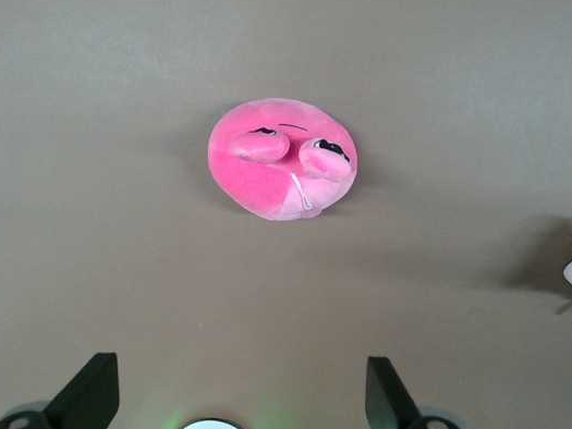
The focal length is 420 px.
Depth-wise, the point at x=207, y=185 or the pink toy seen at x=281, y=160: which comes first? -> The pink toy seen at x=281, y=160
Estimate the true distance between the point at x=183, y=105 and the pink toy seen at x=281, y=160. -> ~8.2 inches
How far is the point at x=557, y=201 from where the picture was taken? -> ~24.1 inches
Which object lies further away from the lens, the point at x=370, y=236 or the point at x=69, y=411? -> The point at x=370, y=236
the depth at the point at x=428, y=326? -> ~25.9 inches
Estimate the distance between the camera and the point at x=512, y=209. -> ~24.2 inches
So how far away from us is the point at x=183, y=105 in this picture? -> ~23.0 inches
